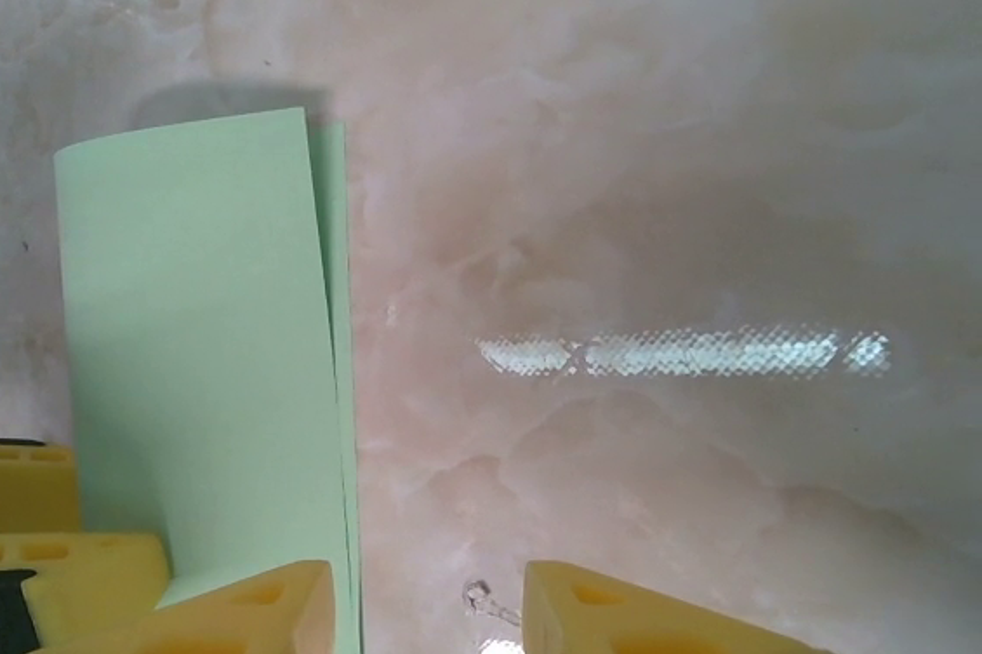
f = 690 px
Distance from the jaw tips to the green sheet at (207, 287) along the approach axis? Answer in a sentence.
Only counting the approach direction, the green sheet at (207, 287) is forward of the fingertip plane by 9.5 centimeters.
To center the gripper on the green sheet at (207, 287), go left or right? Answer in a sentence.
Measured against the claw, the green sheet at (207, 287) lies left.
